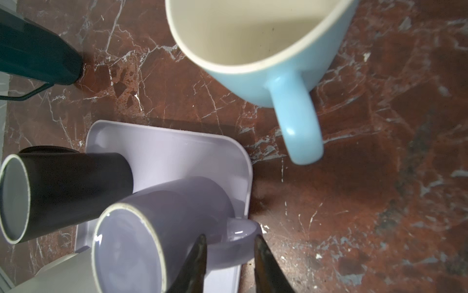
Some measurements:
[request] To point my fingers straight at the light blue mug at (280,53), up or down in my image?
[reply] up
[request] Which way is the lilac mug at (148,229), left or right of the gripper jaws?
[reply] left
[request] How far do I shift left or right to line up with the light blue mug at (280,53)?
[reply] 0.017 m to the right
